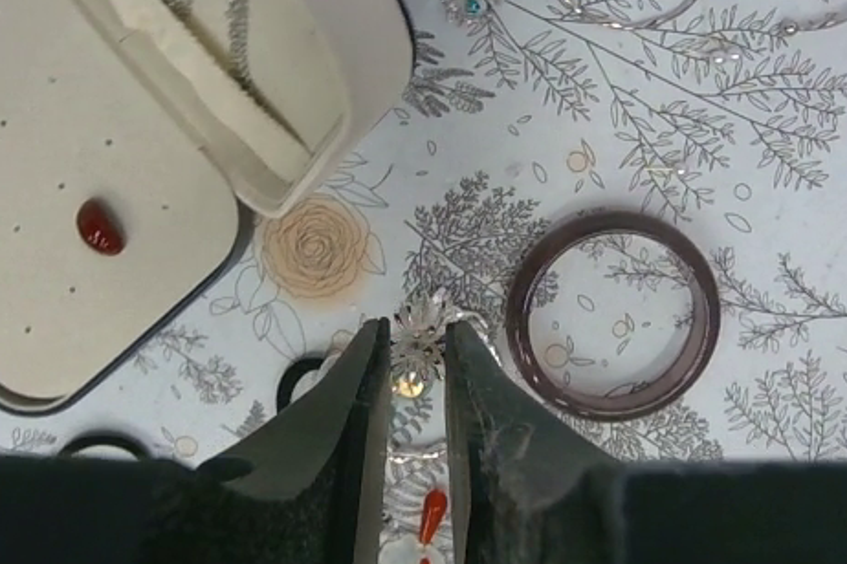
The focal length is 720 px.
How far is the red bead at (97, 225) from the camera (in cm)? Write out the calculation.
Actual span ≈ 1.8 cm
Endpoints: (86, 202), (113, 255)
Span in the image = √((113 - 86)² + (255 - 202)²) = 59 px
Depth = focal length · actual span / span in the image = 720 · 1.8 / 59 = 22.0 cm
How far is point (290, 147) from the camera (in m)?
0.202
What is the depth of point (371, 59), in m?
0.140
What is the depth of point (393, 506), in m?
0.273
